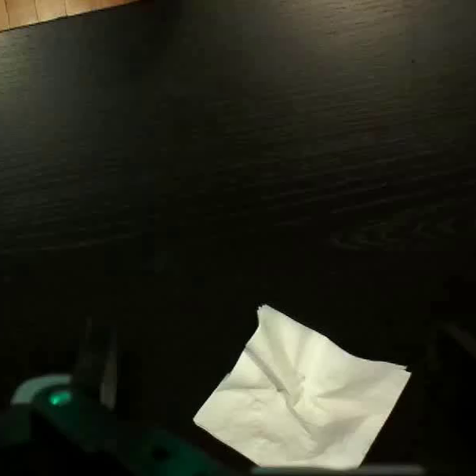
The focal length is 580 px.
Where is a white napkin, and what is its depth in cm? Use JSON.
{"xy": [299, 406], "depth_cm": 56.9}
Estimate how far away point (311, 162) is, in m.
0.527
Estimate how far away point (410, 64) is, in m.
0.496
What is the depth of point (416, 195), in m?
0.521
